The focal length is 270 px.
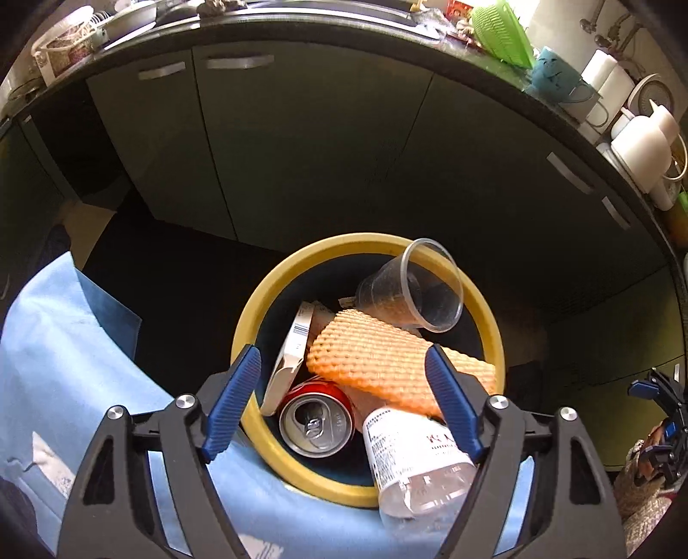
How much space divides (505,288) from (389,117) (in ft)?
2.122

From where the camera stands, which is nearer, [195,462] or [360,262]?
[195,462]

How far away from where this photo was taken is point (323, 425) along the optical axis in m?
0.175

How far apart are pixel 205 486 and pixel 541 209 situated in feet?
2.012

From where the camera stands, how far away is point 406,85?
0.986 feet

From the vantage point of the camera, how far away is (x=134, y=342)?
350mm

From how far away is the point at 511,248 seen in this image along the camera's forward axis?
21.95 inches

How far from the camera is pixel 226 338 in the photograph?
766 mm

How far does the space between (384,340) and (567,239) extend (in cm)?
58.5

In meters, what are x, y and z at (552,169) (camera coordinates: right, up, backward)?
(0.376, 0.200, -0.327)

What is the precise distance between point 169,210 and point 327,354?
2.973ft

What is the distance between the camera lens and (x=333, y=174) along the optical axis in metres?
0.509

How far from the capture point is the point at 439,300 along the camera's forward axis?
0.245 m

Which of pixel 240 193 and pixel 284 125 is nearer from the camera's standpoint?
pixel 284 125

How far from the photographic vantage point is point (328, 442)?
0.170 m

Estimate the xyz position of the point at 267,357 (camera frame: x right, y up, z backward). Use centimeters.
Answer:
(-6.3, -6.4, -21.1)

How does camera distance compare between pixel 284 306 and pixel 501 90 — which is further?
pixel 501 90

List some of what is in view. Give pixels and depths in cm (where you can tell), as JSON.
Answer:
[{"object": "plastic bottle", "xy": [413, 460], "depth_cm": 11.8}, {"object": "clear cup", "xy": [413, 297]}, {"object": "orange foam net", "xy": [387, 361]}, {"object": "red can", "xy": [316, 419], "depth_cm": 17.7}, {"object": "blue tablecloth", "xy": [56, 365]}, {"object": "cartoon carton", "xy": [290, 352], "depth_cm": 17.9}]
